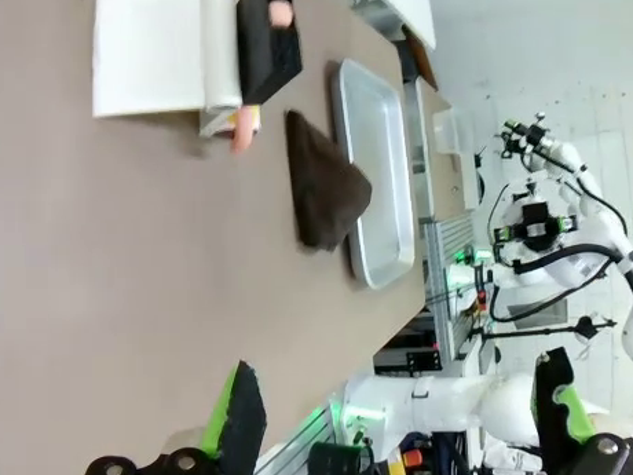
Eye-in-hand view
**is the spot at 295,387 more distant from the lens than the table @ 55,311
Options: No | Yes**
Yes

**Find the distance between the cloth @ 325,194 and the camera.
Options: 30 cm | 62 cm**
62 cm

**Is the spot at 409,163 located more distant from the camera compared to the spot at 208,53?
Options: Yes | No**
Yes

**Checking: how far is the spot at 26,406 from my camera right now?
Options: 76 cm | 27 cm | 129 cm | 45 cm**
27 cm

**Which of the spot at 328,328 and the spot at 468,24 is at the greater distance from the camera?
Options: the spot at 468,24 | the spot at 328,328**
the spot at 468,24

